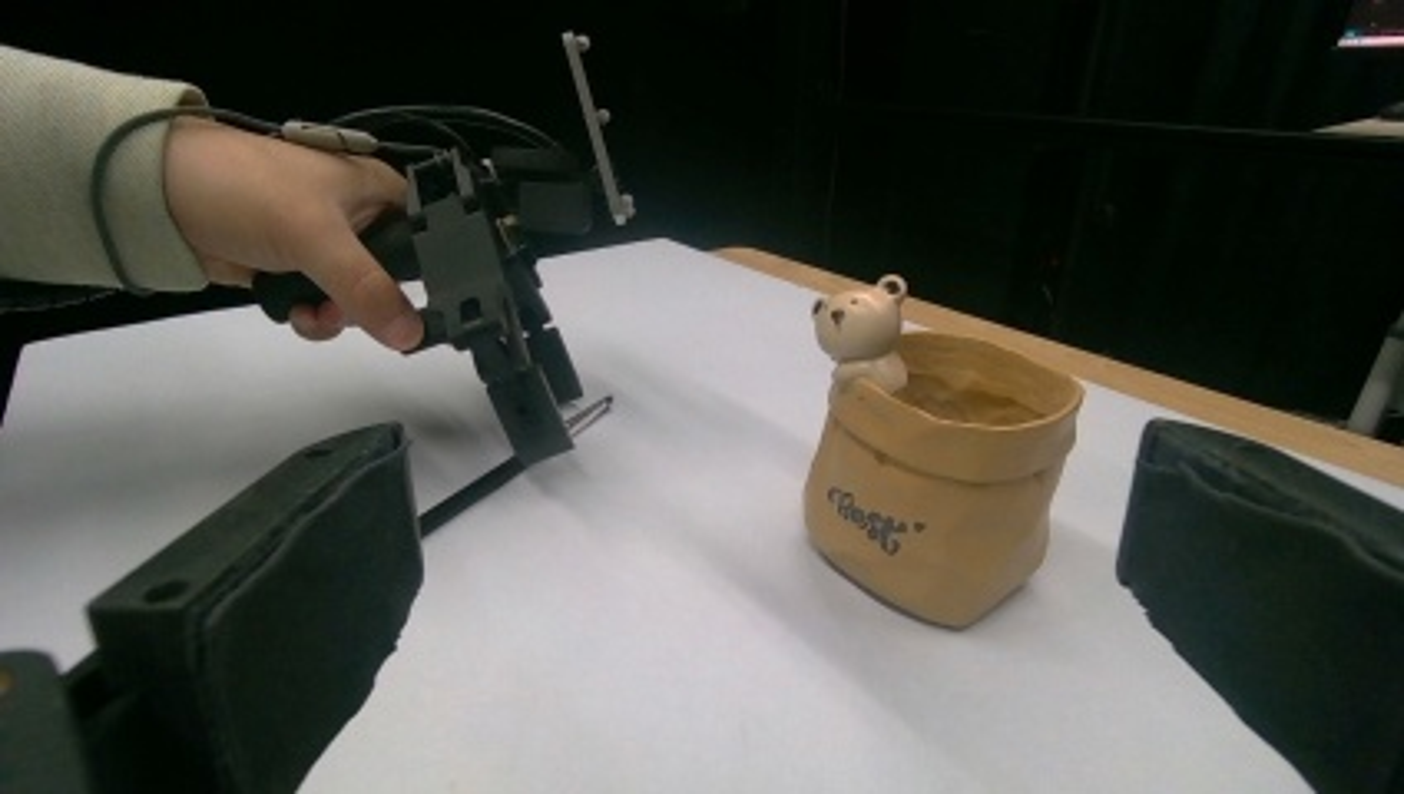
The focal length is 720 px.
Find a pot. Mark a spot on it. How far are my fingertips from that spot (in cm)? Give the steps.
Where the fingertips would meet: pixel (757, 438), depth ≈ 11.2 cm
Pot: pixel (938, 497), depth ≈ 21.9 cm
Forward = object depth - fingertip depth = 21.9 - 11.2 = 10.7 cm
Right of the fingertips ≈ 6.4 cm
Down from the fingertips ≈ 2.4 cm
Total distance = sqrt(forward^2 + right^2 + down^2) = sqrt(10.7^2 + 6.4^2 + 2.4^2) = 12.7 cm
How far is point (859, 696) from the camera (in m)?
0.214
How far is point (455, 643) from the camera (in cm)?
23.3
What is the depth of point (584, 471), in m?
0.331
